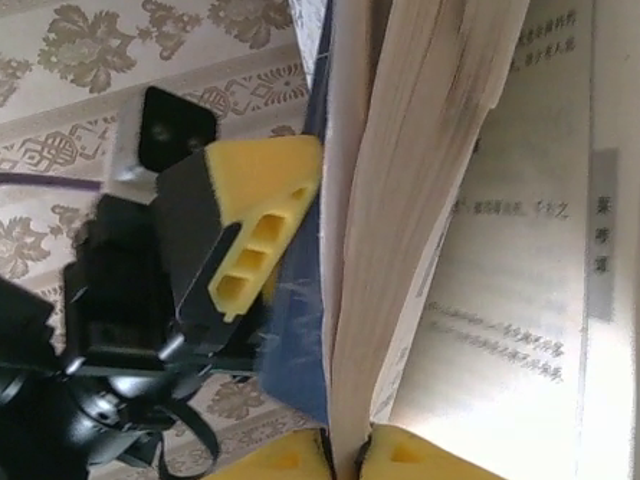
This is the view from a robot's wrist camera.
- farther object (pixel <28, 479> | pixel <305, 275>): pixel <28, 479>
- camera range to pixel <341, 382> (m): 0.085
- pixel <133, 22> distance from lens (m): 0.440
- Distance (pixel <133, 22>, pixel <28, 479>) (m): 0.337
- deeper object, pixel <223, 124> vs pixel <245, 210>: pixel <223, 124>
- pixel <261, 55> z-depth (m): 0.479
- distance between pixel <261, 55> and pixel <341, 382> (m): 0.435
